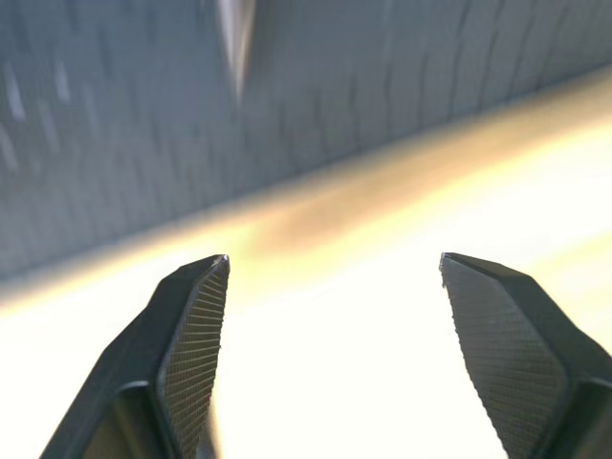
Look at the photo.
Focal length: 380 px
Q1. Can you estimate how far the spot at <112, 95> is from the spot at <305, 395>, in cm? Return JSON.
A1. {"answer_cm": 19.0}

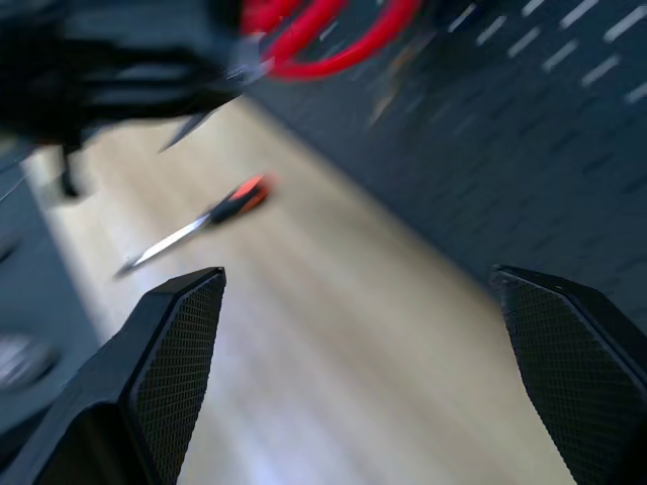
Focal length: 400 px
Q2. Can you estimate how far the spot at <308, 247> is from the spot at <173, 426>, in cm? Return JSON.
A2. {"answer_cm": 33.0}

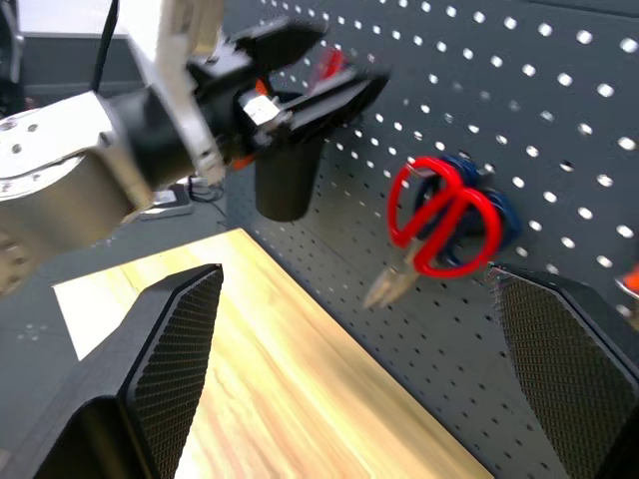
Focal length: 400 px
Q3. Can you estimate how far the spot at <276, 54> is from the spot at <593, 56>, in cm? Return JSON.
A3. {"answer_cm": 17.8}

